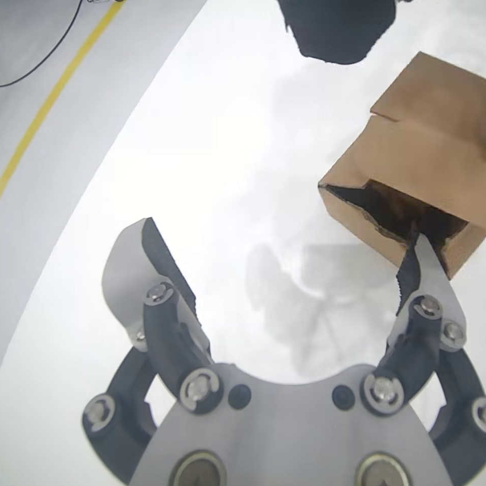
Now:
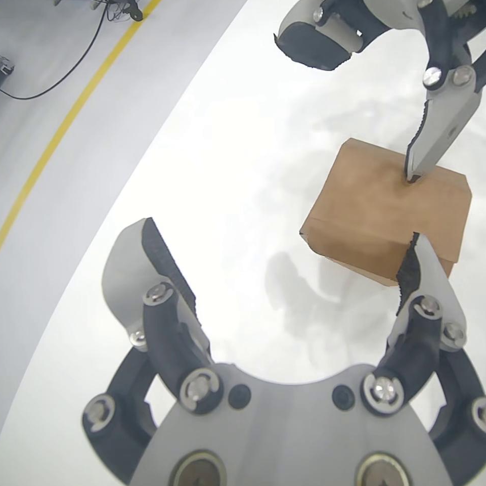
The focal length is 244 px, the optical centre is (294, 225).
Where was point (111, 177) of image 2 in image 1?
[92, 167]
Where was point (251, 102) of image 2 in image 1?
[247, 67]
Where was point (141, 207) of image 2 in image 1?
[120, 187]
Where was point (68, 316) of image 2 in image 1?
[40, 315]
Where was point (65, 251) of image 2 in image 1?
[46, 245]
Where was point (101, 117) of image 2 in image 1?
[81, 103]
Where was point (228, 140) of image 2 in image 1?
[221, 109]
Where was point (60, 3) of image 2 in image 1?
out of view
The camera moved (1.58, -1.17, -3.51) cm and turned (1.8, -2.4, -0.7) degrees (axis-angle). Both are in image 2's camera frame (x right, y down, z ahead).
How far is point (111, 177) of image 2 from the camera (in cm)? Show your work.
Match in image 1: (92, 167)
Lens distortion: too large to triangulate
Depth by eye: about 118.1 cm
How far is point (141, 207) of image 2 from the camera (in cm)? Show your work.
Match in image 1: (120, 187)
Lens distortion: too large to triangulate
Depth by eye: about 30.0 cm
